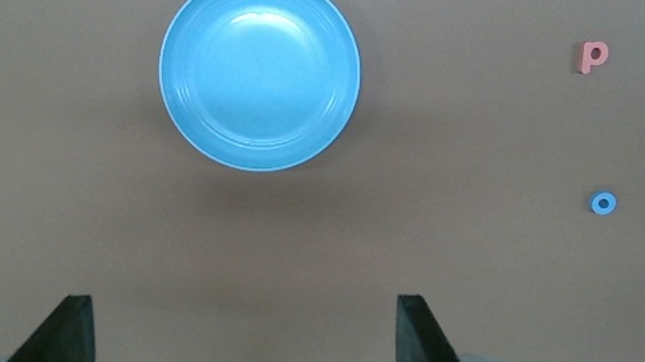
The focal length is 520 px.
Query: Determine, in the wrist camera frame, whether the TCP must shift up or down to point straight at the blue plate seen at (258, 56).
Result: Up
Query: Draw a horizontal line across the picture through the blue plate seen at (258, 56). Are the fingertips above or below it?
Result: Below
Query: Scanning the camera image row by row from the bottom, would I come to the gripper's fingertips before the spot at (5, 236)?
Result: Yes
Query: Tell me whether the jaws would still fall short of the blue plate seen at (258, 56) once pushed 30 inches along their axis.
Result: No
